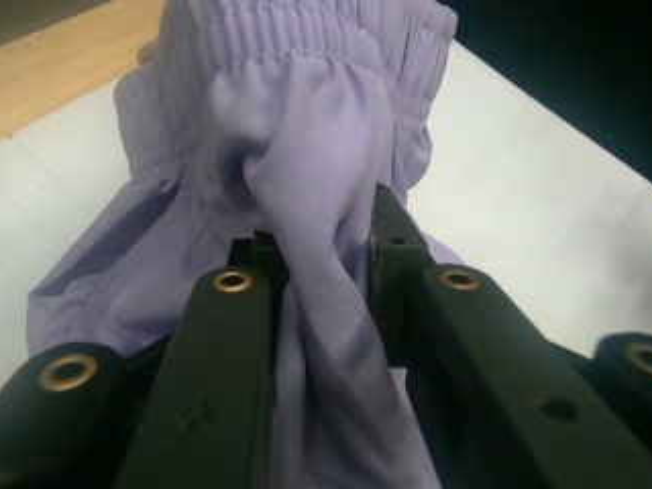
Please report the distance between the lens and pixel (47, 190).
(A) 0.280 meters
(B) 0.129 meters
(A)
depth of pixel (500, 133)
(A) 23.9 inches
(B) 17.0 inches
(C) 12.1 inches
(B)
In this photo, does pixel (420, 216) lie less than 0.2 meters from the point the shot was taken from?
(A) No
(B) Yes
(A)
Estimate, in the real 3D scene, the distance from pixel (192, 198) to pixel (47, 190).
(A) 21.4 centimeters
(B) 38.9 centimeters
(A)
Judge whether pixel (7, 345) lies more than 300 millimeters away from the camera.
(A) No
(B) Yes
(A)
